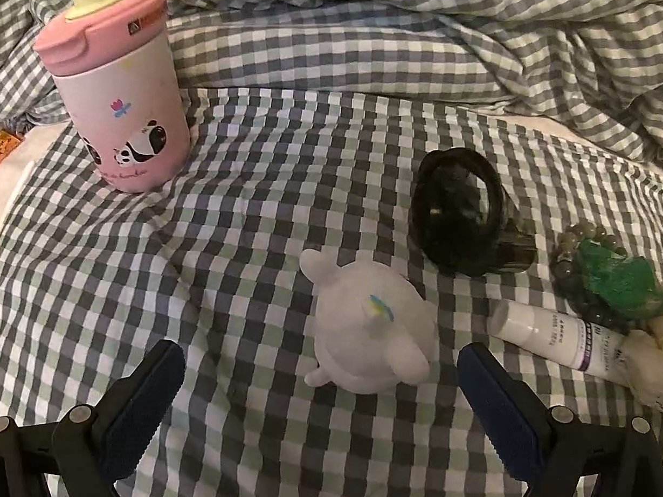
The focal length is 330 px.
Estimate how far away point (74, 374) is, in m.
0.133
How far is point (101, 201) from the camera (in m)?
0.203
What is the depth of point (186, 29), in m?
0.215
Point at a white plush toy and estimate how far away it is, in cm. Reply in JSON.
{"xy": [373, 324], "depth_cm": 9.2}
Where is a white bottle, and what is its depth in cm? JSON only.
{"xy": [555, 336], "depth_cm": 13.1}
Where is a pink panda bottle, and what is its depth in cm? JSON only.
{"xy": [106, 52], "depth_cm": 12.2}
